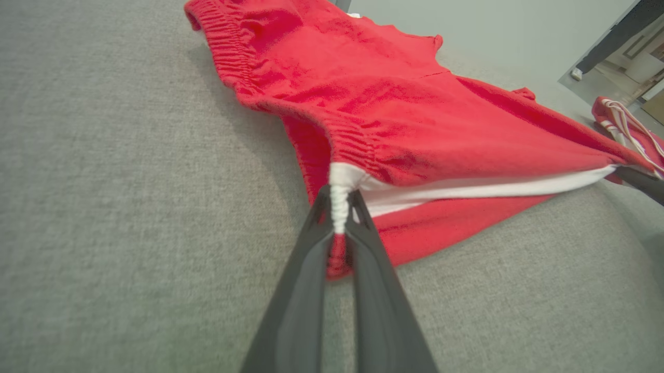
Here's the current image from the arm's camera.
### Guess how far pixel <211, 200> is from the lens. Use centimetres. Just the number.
11.5

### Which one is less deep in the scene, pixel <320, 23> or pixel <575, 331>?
pixel <575, 331>

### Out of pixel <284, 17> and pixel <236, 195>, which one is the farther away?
pixel <284, 17>

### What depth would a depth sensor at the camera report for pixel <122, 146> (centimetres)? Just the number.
11.7

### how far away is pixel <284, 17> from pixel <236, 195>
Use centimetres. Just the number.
14.5

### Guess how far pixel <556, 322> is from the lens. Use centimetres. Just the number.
13.6

